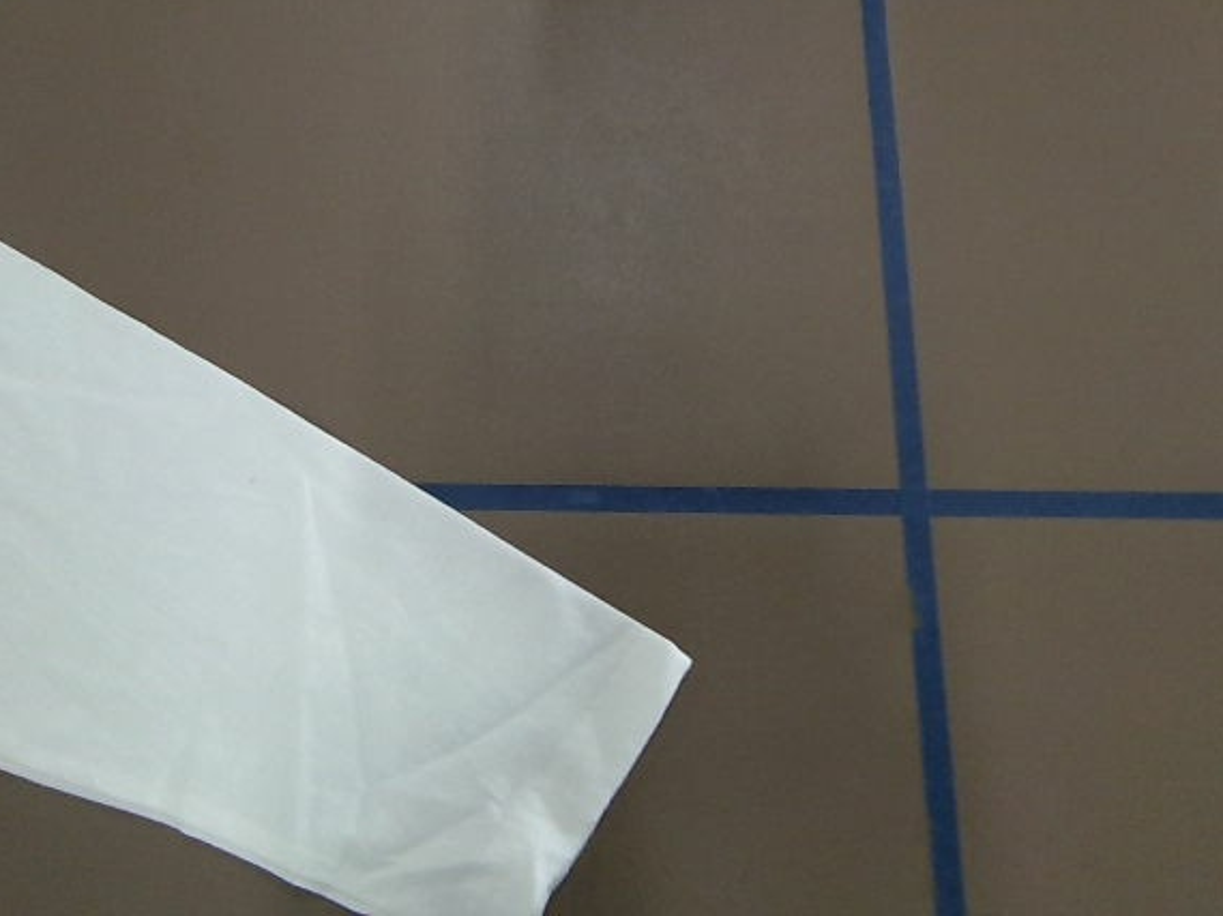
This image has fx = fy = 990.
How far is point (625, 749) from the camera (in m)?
0.340
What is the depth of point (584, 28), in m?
0.427
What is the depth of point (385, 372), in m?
0.387
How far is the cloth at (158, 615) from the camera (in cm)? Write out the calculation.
Actual size ≈ 15.5 cm
Edge pixels: (58, 788), (280, 406)
Apparent size = √((280 - 58)² + (788 - 406)²) = 442 px
Depth = focal length × actual size / apparent size = 990 × 15.5 / 442 = 34.7 cm
